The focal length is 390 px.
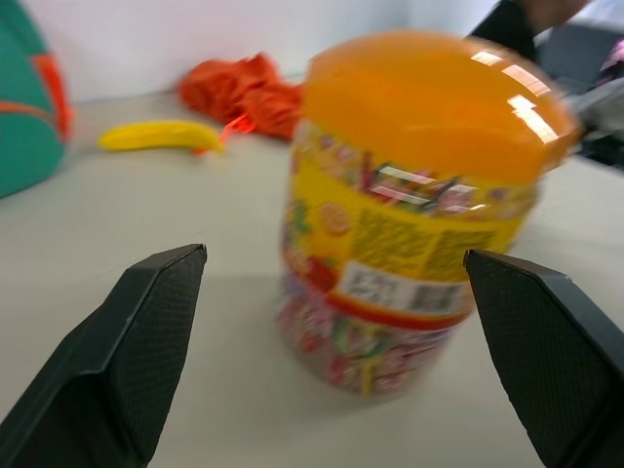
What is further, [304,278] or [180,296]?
[304,278]

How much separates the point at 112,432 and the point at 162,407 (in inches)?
0.52

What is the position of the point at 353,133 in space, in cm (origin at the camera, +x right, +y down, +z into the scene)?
(1.6, -3.7, 14.1)

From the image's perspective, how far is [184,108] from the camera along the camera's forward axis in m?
0.567

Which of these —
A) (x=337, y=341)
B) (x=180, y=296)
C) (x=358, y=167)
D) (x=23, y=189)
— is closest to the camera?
(x=180, y=296)

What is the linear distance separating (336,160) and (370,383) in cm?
12.9

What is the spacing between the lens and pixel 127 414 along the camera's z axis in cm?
6.0

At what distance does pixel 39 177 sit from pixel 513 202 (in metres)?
0.376

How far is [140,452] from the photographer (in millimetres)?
66

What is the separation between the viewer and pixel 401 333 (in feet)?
0.599

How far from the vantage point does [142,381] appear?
6.5 cm

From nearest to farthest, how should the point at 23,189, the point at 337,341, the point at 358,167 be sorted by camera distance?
the point at 358,167 < the point at 337,341 < the point at 23,189

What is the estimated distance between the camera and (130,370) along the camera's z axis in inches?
2.41

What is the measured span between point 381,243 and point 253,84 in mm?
523

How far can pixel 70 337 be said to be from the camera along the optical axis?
0.203ft

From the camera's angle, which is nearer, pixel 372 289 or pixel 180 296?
pixel 180 296

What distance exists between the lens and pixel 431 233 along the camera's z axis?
0.146 m

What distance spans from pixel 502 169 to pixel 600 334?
8.9cm

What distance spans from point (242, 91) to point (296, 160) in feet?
1.426

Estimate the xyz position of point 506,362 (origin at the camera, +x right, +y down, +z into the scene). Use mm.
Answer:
(42, 27, 80)

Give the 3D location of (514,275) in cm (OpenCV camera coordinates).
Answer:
(4.4, 0.9, 8.2)

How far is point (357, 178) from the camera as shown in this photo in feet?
0.477
